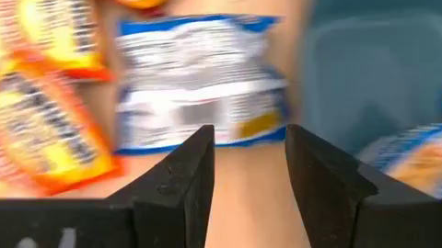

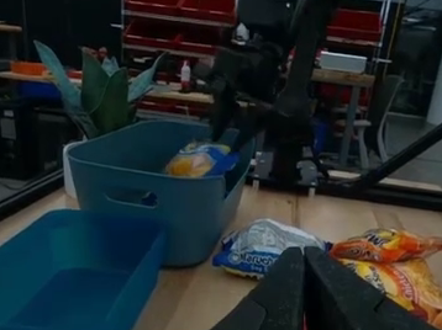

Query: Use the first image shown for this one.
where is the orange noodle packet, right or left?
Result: left
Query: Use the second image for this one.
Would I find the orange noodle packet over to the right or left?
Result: right
